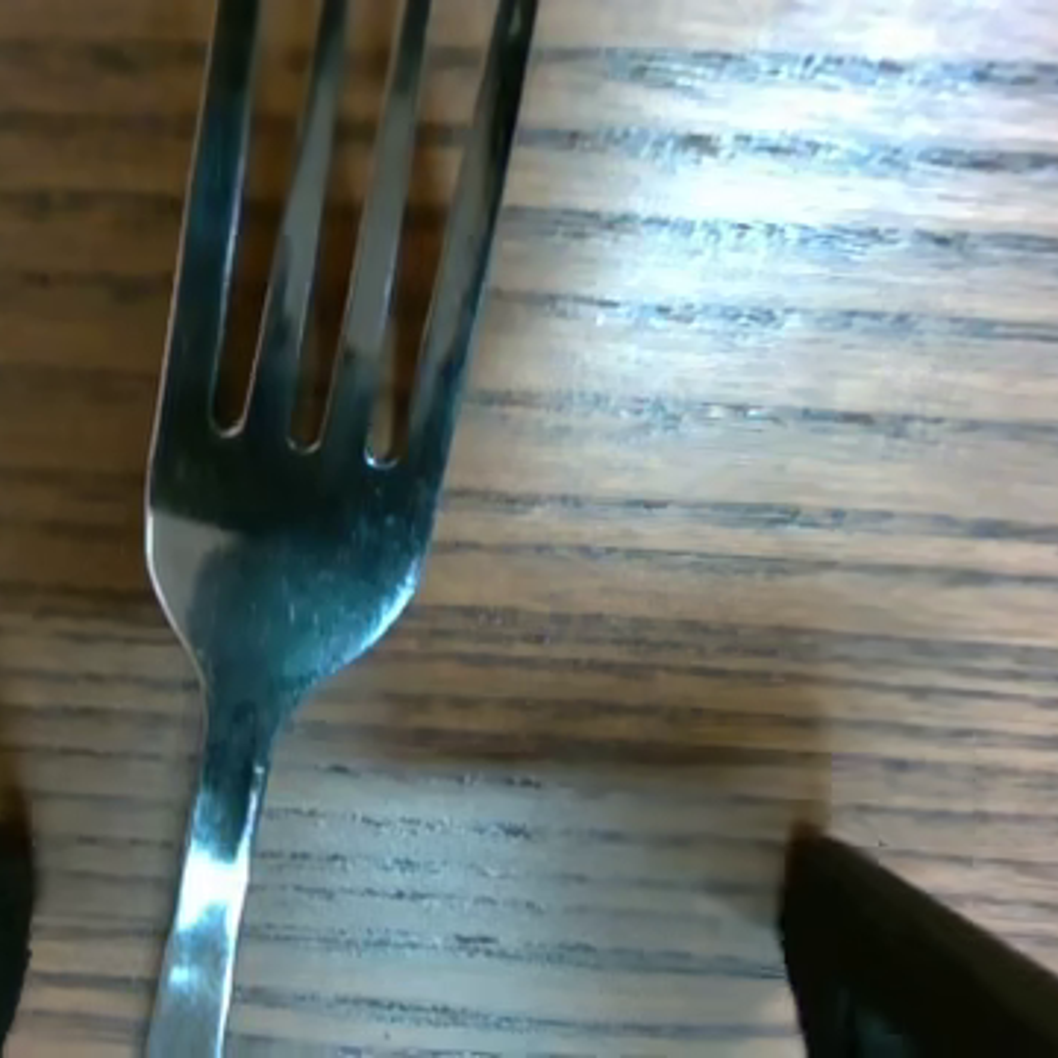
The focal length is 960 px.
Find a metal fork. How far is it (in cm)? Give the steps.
Location: (292, 504)
Edge pixels: (149, 496), (427, 543)
Apparent span = √((427 - 149)² + (543 - 496)²) = 282 px
Real span ≈ 2.4 cm
Depth = focal length × real span / apparent span = 960 × 2.4 / 282 = 8.2 cm
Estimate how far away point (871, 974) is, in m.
0.078
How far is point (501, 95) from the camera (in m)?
0.072
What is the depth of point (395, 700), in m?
0.090
